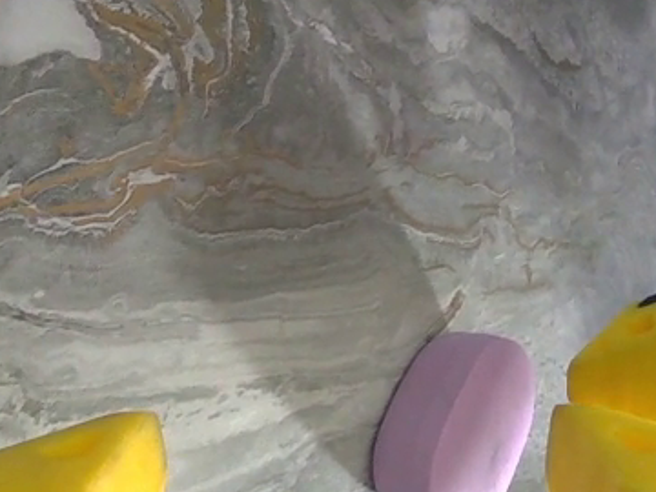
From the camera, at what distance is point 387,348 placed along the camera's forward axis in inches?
8.32

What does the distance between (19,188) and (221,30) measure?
5.9 centimetres

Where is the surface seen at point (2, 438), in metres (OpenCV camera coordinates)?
(-0.060, 0.035, 0.135)

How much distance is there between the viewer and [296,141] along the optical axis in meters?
0.182

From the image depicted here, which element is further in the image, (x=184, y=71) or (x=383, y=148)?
(x=383, y=148)

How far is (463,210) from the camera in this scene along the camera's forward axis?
236mm

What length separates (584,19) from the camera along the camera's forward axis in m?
0.292

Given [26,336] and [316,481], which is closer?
[26,336]

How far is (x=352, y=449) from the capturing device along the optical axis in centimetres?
20.3

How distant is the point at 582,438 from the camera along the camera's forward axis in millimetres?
82

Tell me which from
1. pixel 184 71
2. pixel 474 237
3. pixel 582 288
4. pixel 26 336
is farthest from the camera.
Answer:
pixel 582 288

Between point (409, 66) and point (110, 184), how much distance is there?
104 millimetres

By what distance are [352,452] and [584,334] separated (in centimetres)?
14.2

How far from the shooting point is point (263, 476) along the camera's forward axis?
0.593 ft

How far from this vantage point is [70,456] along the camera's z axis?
0.080 metres

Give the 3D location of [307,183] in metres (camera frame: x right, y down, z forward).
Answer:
(-0.005, -0.016, 0.185)

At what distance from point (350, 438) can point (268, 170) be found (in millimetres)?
79

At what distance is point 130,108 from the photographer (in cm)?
14.9

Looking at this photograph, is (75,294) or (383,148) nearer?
(75,294)

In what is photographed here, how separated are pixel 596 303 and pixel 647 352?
0.086m

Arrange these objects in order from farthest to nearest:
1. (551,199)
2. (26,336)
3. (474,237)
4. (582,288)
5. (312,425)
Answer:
1. (582,288)
2. (551,199)
3. (474,237)
4. (312,425)
5. (26,336)

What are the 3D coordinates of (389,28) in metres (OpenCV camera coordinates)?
(0.018, -0.064, 0.205)

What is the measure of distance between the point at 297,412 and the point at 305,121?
0.075 metres
